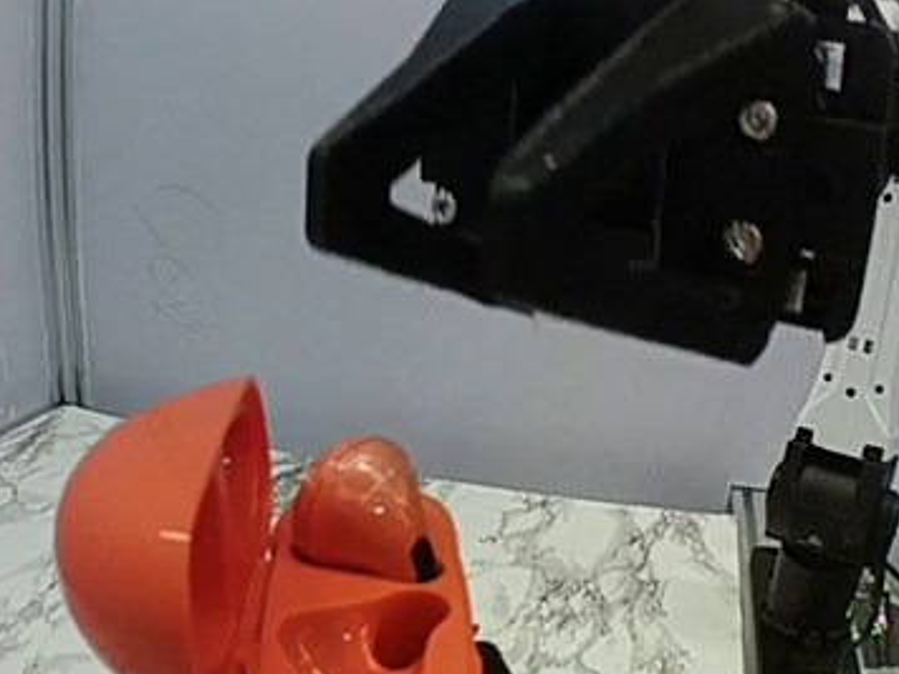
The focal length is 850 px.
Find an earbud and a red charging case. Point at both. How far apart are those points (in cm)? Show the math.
Earbud: pixel (359, 508), depth ≈ 8.4 cm
Red charging case: pixel (354, 667), depth ≈ 7.2 cm
Difference across the image ≈ 1.2 cm
Depth difference = 8.4 − 7.2 = 1.2 cm
Total distance = √(difference across the image² + depth difference²) = √(1.2² + 1.2²) = 1.7 cm
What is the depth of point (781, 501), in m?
0.46
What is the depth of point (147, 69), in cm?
86.4
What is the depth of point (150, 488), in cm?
7.1
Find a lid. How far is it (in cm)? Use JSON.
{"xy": [165, 521], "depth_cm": 6.7}
